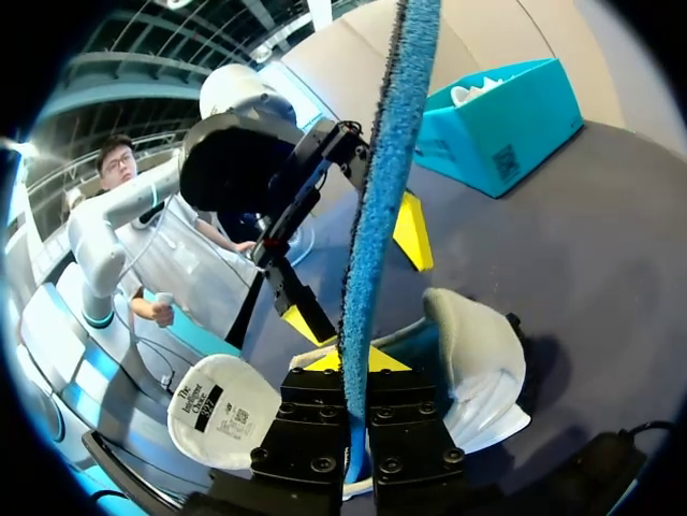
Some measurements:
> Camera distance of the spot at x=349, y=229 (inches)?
21.8 in.
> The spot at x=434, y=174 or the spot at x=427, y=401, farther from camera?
The spot at x=434, y=174.
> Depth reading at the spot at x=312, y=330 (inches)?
6.0 in.
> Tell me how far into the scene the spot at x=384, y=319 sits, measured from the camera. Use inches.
10.8 in.
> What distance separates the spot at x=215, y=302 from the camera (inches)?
29.3 in.
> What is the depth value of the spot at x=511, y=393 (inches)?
2.9 in.
